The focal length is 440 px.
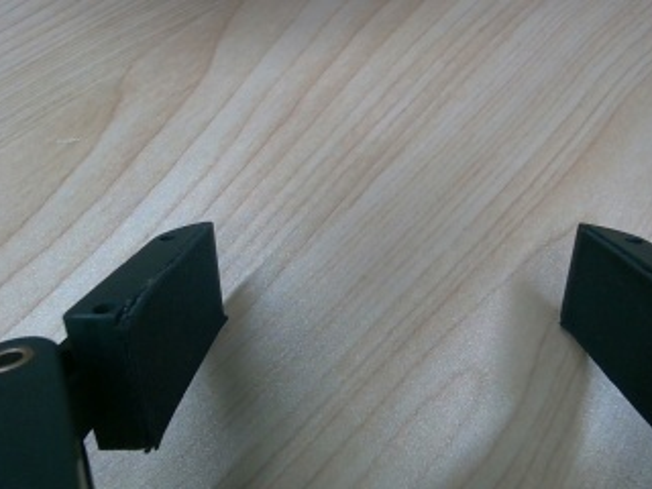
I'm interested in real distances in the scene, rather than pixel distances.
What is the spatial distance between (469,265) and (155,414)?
7.3 cm

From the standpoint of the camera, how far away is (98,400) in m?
0.066

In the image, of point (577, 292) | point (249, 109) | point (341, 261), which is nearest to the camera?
point (577, 292)

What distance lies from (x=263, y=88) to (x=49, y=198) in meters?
0.066

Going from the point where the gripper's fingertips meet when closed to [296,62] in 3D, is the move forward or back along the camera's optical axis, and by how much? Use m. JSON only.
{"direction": "forward", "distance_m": 0.026}

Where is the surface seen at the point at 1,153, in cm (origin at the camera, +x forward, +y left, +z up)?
(12.9, 9.0, 2.5)

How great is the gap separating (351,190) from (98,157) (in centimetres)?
7.1

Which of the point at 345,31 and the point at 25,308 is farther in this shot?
the point at 345,31

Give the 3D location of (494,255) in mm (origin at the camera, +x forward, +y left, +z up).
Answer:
(106, -41, -3)

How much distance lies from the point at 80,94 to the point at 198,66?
0.117 ft

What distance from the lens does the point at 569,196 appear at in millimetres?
111

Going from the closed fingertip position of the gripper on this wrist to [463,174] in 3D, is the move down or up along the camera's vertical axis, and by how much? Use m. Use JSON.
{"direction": "up", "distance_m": 0.026}

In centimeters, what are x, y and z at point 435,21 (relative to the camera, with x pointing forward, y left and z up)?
(14.3, -3.6, 7.3)

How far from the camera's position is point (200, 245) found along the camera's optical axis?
0.086 meters

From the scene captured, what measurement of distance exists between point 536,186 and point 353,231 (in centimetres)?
5.0

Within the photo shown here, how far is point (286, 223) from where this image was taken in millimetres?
113

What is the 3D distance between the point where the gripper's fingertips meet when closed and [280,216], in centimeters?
3.3

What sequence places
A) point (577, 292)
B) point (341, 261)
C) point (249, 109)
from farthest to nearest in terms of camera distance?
1. point (249, 109)
2. point (341, 261)
3. point (577, 292)

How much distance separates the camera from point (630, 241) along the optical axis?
73 millimetres

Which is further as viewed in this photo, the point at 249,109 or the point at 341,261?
the point at 249,109

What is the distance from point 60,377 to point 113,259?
58 mm

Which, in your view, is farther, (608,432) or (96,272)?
(96,272)

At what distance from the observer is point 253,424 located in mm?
93

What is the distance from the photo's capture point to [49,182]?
4.87 inches

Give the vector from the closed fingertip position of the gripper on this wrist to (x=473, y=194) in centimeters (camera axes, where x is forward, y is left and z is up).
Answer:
(0.1, -2.1, 2.1)

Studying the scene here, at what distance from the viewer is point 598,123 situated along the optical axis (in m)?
0.121

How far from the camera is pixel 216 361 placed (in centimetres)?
9.9
